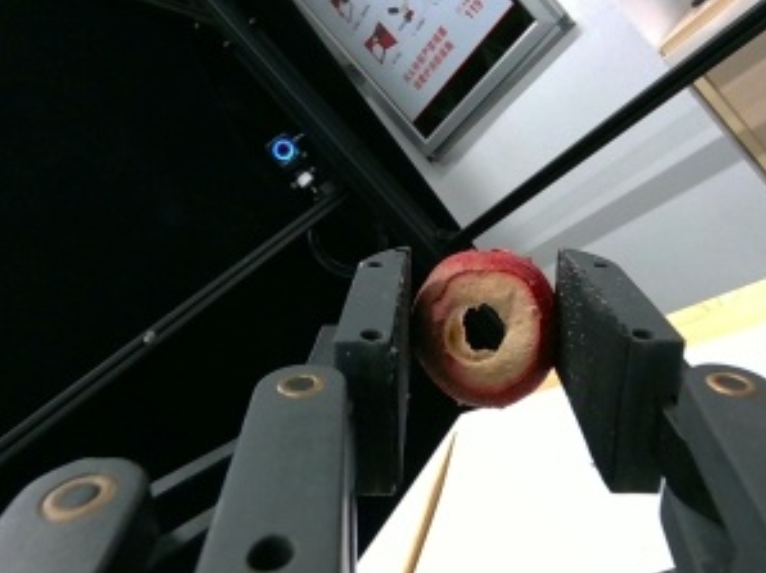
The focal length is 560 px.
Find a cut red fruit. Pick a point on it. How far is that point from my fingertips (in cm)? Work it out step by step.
Where the fingertips would meet: at (485, 299), depth ≈ 11.2 cm
Cut red fruit: at (507, 309), depth ≈ 10.7 cm
Ahead = object depth - fingertip depth = 10.7 - 11.2 = -0.5 cm
Right of the fingertips ≈ 0.4 cm
Down from the fingertips ≈ 0.2 cm
Total distance = √(ahead² + right² + down²) = √((-0.5)² + 0.4² + 0.2²) = 0.7 cm
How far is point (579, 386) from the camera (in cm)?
9.3
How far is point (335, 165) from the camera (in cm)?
161.3
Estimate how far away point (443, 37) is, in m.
1.63
